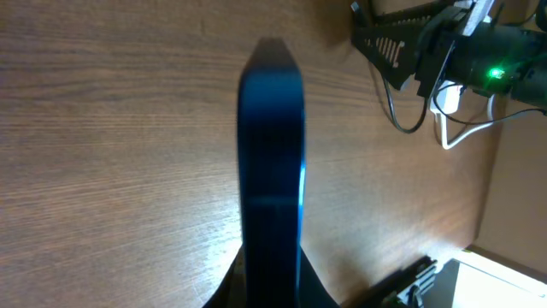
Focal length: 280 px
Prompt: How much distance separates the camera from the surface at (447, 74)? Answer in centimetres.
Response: Roughly 26.9 cm.

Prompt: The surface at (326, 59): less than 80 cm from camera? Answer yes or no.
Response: Yes

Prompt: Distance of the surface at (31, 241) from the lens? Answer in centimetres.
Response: The surface at (31, 241) sits about 17.6 cm away.

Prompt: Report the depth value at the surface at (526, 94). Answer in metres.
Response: It's about 0.237 m away.

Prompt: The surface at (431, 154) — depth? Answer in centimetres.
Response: It's roughly 51.0 cm from the lens.

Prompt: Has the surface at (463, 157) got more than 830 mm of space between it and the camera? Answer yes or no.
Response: No

